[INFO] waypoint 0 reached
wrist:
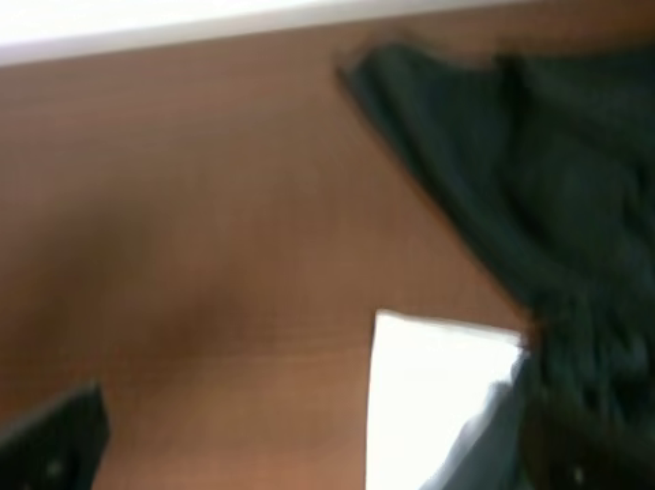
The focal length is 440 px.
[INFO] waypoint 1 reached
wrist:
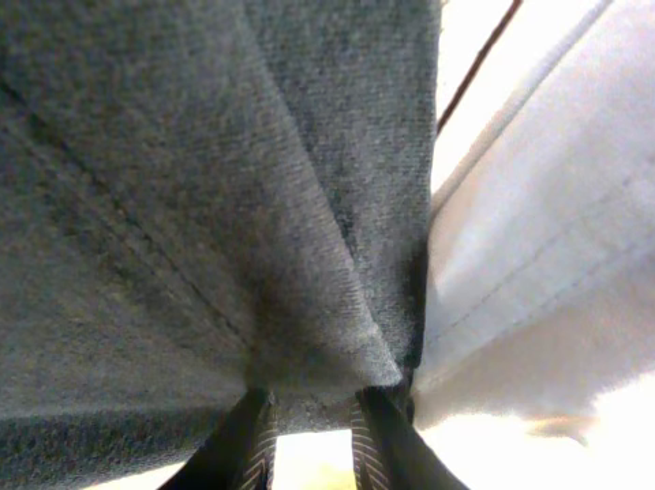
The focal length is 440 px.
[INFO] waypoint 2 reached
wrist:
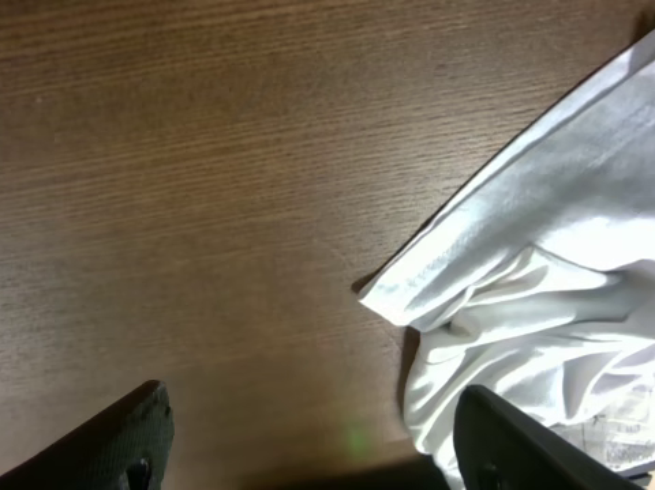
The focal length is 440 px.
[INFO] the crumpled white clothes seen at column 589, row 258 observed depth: 19.0 cm
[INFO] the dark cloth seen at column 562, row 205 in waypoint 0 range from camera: 31.8 cm
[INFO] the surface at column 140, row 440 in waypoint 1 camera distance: 9.6 cm
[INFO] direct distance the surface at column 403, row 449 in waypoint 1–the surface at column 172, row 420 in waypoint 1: 5.7 cm
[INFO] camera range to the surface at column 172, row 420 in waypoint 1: 9.7 cm
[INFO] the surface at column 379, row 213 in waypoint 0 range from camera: 37.4 cm
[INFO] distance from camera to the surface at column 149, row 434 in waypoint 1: 9.6 cm
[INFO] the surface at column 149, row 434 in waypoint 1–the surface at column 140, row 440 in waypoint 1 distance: 0.2 cm
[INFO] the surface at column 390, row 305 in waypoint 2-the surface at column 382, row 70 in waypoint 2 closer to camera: The surface at column 382, row 70 in waypoint 2
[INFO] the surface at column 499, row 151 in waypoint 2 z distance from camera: 18.8 cm
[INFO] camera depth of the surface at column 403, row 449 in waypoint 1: 6.4 cm
